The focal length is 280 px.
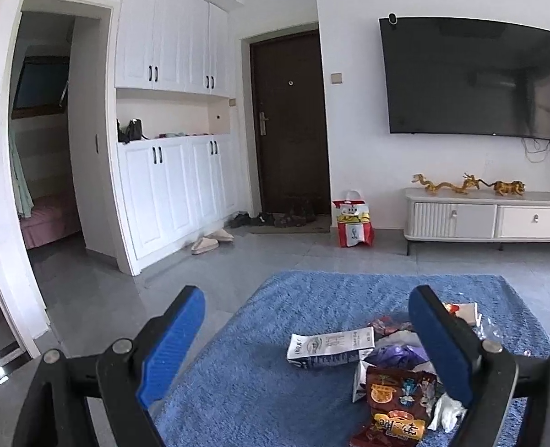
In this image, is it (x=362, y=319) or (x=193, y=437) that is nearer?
(x=193, y=437)

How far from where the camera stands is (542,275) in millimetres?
1082

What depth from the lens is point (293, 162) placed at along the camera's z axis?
288.9 centimetres

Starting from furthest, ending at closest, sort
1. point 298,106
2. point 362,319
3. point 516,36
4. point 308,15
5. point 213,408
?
point 298,106 > point 308,15 > point 516,36 > point 362,319 > point 213,408

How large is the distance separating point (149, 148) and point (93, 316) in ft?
4.119

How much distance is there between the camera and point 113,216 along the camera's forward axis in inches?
68.99

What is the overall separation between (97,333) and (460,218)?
7.323 feet

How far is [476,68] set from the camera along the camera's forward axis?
132.7cm

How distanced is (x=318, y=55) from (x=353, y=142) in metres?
1.184

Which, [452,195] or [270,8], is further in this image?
[270,8]

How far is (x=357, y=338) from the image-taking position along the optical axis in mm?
379

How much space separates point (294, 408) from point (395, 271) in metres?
1.427

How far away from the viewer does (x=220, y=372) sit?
390mm

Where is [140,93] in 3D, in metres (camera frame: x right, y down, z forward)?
(-1.085, -0.986, 1.853)

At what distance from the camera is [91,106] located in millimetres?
1613

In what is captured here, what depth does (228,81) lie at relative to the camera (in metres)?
2.670

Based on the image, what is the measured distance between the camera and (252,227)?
8.963 feet

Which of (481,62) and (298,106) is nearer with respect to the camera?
(481,62)

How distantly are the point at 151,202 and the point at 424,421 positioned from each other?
2.119 meters

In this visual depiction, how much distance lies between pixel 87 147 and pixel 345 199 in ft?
6.620

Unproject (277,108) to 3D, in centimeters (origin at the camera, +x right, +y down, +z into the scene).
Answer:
(1.1, -120.8, 280.3)

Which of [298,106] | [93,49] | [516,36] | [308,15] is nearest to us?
[516,36]

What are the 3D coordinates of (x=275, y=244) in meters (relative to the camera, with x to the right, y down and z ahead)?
(0.003, 0.168, 2.269)
